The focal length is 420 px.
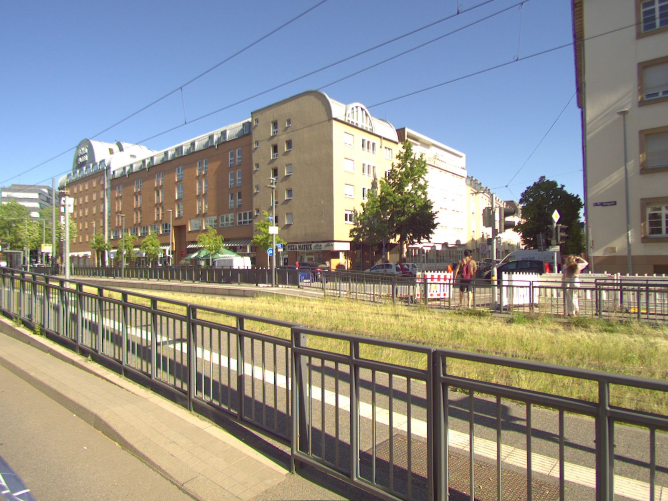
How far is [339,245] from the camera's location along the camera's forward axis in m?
43.5

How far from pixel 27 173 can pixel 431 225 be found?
1376 inches

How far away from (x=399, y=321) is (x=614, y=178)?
16749mm

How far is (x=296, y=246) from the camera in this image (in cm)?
4619

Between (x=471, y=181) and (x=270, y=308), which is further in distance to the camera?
(x=471, y=181)

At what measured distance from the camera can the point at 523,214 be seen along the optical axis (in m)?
54.3

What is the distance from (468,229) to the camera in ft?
234

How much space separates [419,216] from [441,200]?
80.1 ft

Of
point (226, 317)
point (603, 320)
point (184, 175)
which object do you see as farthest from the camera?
point (184, 175)

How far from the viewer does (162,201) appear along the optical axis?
6651cm

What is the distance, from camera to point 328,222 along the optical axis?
142 feet

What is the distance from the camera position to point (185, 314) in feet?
38.7

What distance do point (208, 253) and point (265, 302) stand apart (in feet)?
113

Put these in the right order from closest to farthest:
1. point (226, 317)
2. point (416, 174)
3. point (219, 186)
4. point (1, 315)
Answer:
point (1, 315) < point (226, 317) < point (416, 174) < point (219, 186)

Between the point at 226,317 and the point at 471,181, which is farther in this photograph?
the point at 471,181

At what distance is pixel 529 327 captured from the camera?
906 cm

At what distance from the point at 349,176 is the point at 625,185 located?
27767 millimetres

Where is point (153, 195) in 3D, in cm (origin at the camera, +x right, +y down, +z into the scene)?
(-3019, -891, 6850)

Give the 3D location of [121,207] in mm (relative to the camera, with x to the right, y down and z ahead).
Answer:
(-40064, -7901, 76898)

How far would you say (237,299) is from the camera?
55.0 ft

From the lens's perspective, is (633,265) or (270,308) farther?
(633,265)

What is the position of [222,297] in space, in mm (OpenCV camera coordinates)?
(-4781, 1971, 17639)

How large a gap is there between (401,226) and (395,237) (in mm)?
3149
